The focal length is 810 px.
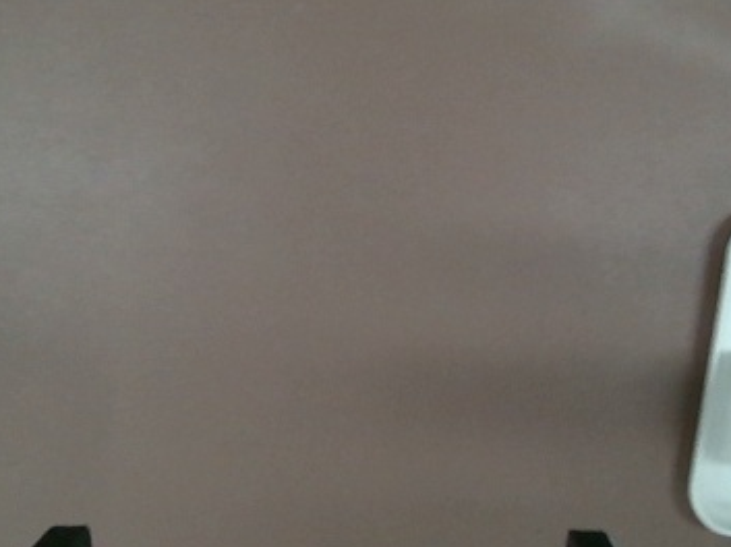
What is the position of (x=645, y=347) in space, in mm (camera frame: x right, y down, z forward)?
(186, 49, 530)

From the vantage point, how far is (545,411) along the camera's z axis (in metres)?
0.53

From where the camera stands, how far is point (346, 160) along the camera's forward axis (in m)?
0.51

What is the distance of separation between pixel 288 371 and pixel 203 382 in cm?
5.4

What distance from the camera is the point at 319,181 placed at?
506 mm

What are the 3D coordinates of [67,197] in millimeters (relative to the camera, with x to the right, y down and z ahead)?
(-183, -46, 494)

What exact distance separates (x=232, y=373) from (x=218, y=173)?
0.415ft

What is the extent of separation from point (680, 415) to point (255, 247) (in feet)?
0.99

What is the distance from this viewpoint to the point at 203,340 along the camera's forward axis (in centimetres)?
50.7

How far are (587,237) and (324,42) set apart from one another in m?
0.21

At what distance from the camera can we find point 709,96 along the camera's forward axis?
0.52 metres

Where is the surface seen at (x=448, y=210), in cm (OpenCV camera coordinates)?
(5.3, -4.0, 51.3)

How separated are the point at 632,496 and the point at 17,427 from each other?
15.79 inches

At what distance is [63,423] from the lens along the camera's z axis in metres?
0.50

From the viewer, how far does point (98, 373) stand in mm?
503

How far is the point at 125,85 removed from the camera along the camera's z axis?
0.49m

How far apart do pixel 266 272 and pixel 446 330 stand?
0.12 m

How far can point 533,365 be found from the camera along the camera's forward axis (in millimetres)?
525
